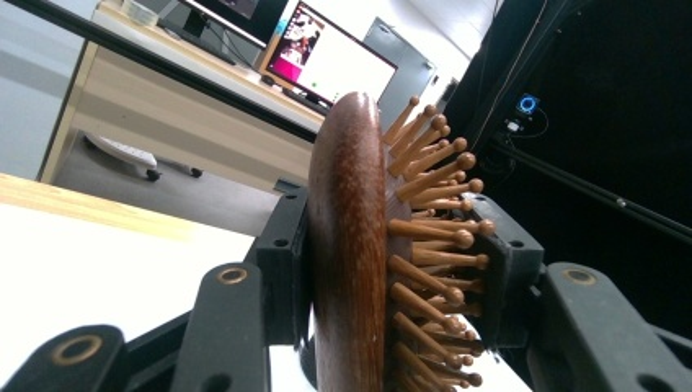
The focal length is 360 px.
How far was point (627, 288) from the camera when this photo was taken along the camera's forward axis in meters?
1.083

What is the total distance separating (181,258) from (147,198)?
148.7 centimetres

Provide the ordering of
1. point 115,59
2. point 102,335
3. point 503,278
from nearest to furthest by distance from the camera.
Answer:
point 102,335 → point 503,278 → point 115,59

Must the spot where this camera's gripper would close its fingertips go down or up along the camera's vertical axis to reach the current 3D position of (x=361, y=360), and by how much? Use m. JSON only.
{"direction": "down", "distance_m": 0.027}

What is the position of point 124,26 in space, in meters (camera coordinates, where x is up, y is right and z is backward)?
(0.529, -0.695, -1.099)

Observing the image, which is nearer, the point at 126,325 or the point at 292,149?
the point at 126,325

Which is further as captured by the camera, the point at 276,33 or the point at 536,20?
the point at 276,33

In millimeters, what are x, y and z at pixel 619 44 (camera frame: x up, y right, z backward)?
(543, 979, -1262)

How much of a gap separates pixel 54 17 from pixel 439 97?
5.214 metres

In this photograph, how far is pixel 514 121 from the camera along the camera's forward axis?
1527mm

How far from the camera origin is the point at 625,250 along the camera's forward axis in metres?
1.104

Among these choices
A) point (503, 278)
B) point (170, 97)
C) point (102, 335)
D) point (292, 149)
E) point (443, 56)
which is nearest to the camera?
point (102, 335)

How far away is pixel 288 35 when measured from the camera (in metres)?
1.689

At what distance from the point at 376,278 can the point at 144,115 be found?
146.3 centimetres

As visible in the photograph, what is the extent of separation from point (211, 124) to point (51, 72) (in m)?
0.501

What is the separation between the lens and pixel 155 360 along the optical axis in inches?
2.57

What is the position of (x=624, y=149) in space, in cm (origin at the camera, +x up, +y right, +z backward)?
(15.7, 94.0, -119.0)

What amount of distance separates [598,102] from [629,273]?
624 mm

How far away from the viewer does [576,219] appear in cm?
124.9

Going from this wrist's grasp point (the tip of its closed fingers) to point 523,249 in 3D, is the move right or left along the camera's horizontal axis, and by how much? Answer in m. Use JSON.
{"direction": "right", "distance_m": 0.030}

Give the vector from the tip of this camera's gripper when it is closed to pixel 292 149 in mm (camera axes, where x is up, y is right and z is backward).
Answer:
(216, -252, -1477)

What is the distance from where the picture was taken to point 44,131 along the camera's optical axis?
1.159m

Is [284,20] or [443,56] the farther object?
[443,56]

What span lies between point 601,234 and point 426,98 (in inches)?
179.83

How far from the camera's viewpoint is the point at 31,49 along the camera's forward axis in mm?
1051

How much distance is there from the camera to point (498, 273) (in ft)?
0.269

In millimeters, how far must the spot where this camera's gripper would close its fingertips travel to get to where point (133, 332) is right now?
277
